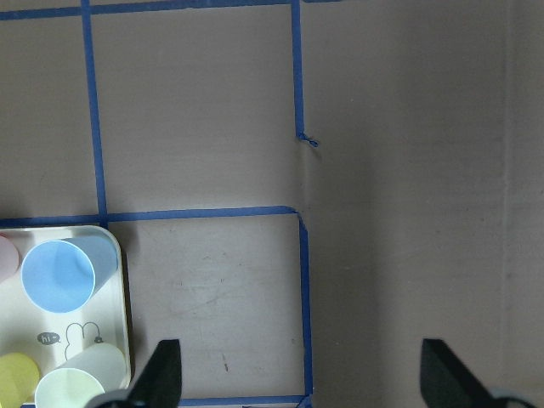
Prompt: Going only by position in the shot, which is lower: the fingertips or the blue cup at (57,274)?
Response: the fingertips

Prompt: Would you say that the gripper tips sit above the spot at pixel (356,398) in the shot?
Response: yes

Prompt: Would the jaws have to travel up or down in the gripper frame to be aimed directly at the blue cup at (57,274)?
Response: down

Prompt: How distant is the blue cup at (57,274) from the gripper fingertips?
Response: 0.385 meters

